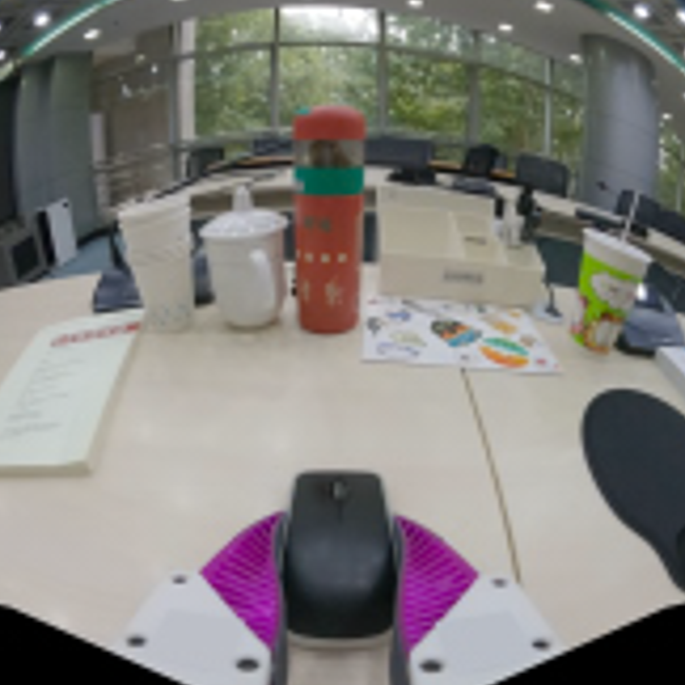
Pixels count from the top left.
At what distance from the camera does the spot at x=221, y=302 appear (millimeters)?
365 millimetres
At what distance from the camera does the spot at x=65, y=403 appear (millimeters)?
258 millimetres
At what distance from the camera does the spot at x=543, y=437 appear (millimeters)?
257 millimetres
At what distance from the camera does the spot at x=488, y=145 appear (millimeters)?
2383 millimetres
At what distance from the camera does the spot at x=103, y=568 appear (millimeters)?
152 millimetres
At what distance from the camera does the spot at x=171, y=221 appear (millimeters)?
322 millimetres
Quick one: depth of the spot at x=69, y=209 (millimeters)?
3134 millimetres
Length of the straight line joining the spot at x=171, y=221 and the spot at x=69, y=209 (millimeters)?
4319 millimetres
